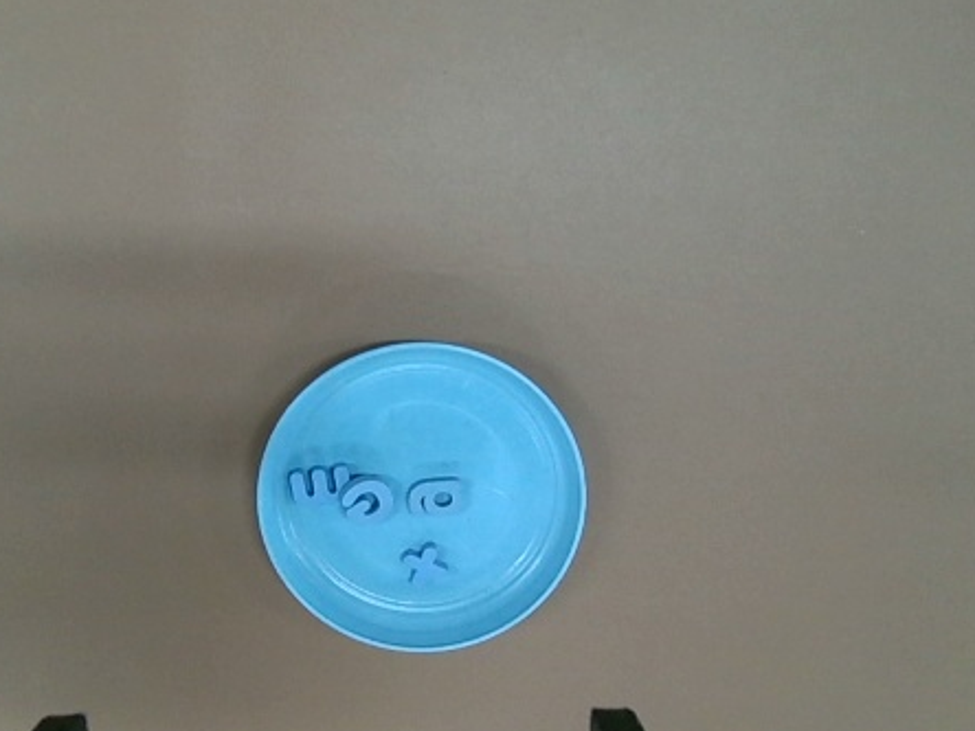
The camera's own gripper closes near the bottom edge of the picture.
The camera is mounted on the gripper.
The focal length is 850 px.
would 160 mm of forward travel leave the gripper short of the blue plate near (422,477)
Yes.
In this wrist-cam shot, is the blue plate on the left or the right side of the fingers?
Right.
